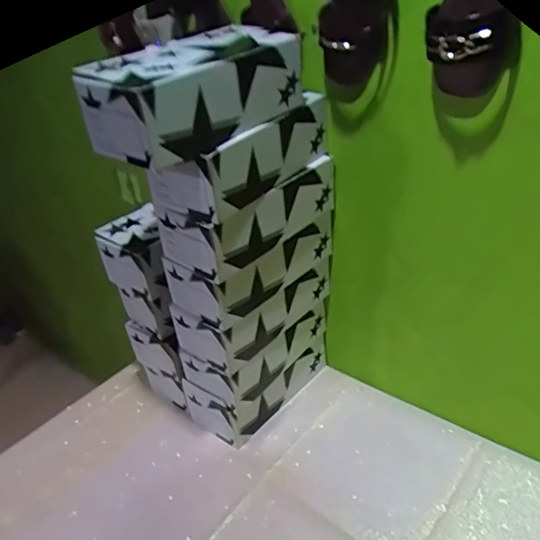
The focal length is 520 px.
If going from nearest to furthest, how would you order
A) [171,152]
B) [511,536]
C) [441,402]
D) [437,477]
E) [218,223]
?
[171,152]
[218,223]
[511,536]
[437,477]
[441,402]

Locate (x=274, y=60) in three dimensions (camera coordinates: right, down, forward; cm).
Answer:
(0.6, -26.5, 65.2)

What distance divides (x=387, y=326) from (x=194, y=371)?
351mm

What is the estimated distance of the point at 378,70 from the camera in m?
0.70

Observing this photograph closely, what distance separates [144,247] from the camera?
0.84 meters

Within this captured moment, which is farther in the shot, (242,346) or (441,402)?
(441,402)

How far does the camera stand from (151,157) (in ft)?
1.84

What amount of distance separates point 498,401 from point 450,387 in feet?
0.26

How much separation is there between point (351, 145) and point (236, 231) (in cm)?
24.4

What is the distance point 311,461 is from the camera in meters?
0.88

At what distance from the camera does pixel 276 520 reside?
2.597 feet

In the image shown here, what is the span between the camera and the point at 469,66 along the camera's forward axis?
0.59 meters

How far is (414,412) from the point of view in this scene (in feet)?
3.08

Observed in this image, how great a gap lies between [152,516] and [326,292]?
48.9 centimetres

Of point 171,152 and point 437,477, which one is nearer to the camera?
point 171,152

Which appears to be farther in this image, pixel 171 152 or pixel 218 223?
pixel 218 223

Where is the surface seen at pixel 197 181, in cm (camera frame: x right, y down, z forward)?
(-8.9, -10.9, 63.4)

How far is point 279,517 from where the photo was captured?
0.80 meters

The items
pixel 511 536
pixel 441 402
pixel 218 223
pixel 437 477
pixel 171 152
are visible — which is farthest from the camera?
pixel 441 402

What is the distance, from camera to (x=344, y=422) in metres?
0.94

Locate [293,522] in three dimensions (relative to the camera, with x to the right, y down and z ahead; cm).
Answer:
(3.6, 38.5, 78.4)

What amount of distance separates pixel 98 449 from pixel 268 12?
2.660ft

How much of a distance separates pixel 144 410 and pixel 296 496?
371mm
